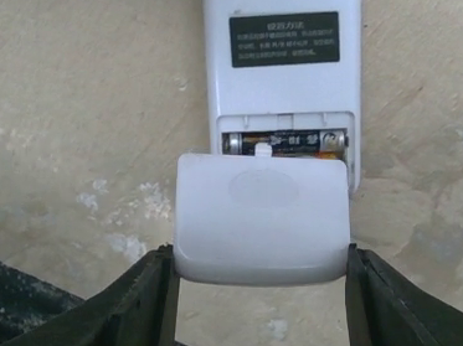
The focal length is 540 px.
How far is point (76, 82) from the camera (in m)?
0.200
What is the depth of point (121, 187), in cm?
20.9
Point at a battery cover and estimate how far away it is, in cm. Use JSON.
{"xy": [262, 205], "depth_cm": 14.8}
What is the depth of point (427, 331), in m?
0.082
